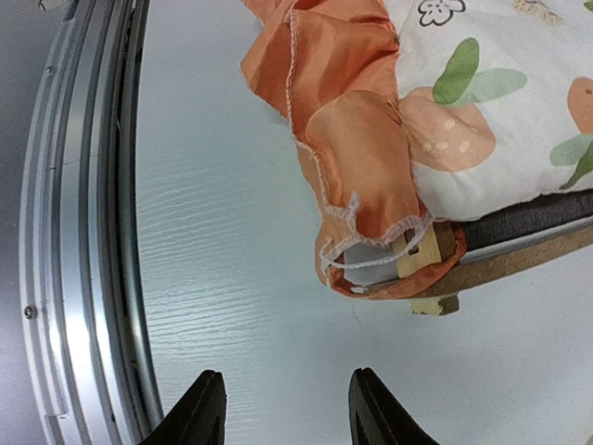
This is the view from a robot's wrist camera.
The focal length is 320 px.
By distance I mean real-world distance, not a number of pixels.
the point at column 282, row 320–the point at column 86, row 92 distance ... 27 centimeters
the point at column 294, row 193 depth value ... 23 centimeters
estimated depth of the point at column 113, row 213 ... 23 centimeters
d(the point at column 113, row 213, the point at column 294, row 193) ... 14 centimeters
the point at column 175, row 377-the point at column 416, row 116 closer to camera ... the point at column 416, row 116
distance from camera to the point at column 276, row 206 ... 23 centimeters
